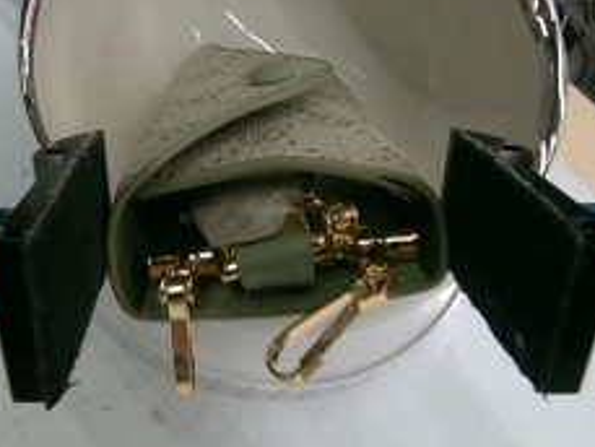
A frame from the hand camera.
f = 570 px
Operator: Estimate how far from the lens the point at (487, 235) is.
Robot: 9.3 cm
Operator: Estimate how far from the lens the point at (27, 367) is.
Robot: 7.2 cm
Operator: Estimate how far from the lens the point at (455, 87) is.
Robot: 14.9 cm
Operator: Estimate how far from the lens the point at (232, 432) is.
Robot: 17.7 cm
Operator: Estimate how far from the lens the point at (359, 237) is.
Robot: 9.8 cm
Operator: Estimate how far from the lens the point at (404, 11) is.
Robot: 15.5 cm
